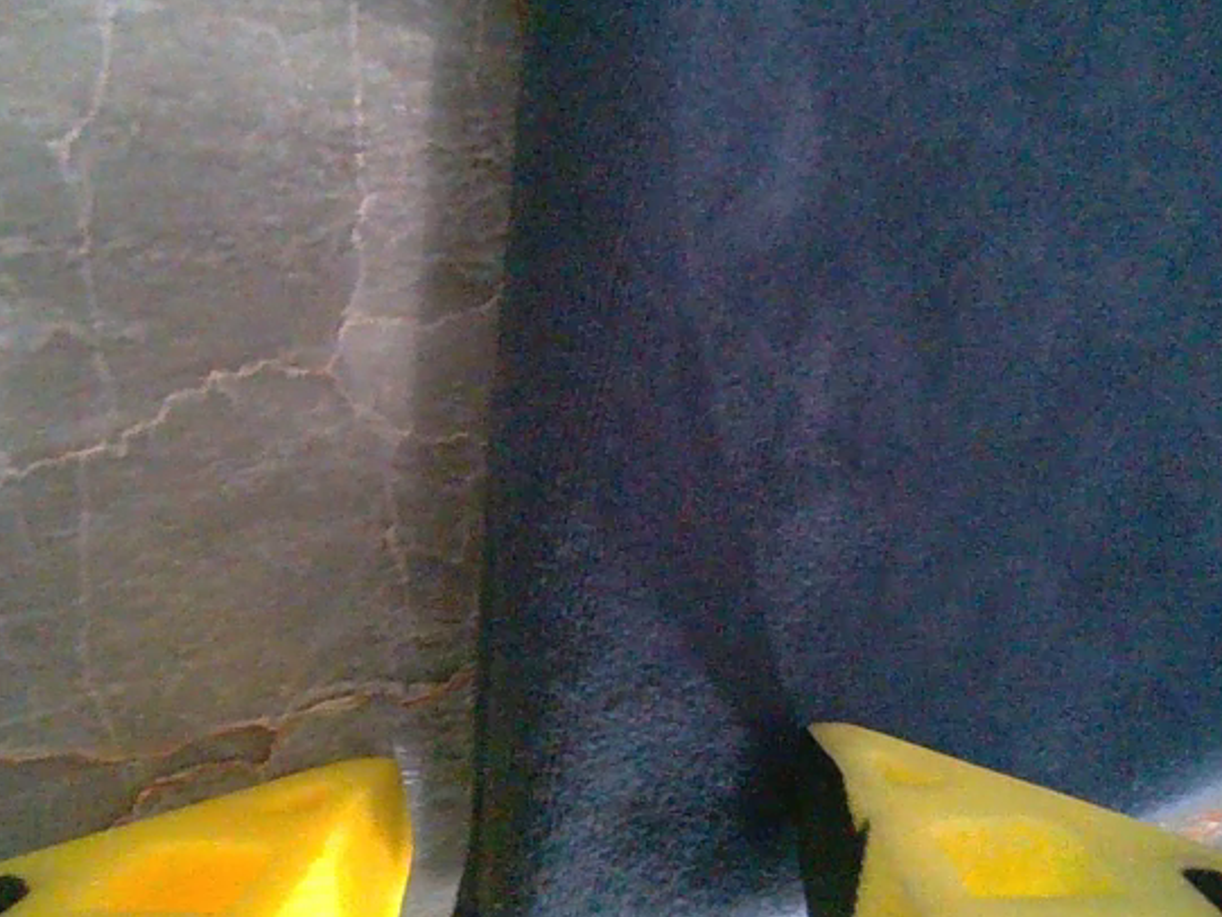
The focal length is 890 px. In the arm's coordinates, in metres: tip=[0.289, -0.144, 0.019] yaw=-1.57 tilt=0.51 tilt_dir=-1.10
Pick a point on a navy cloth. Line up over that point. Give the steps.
Navy cloth: at (904, 414)
Spot straight below the gripper: (596, 773)
Error right in the image: about 0.041 m
Error up in the image: about 0.034 m
Image right, in the arm's axes = (cos(yaw), sin(yaw)) = (cos(-1.57), sin(-1.57)) = (0.001, -1.000)
Image up, in the arm's axes = (-sin(yaw), cos(yaw)) = (1.000, 0.001)
Move = error right * image right + error up * image up = 0.041 * (0.001, -1.000) + 0.034 * (1.000, 0.001) = (0.034, -0.041) m
New position = tip + move = (0.289, -0.144) + (0.034, -0.041) = (0.323, -0.185) m
Length of the move = sqrt(0.034^2 + (-0.041)^2) = 0.053 m
Lined up before moving (within 0.02 m)? 0.053 >= 0.02, so no
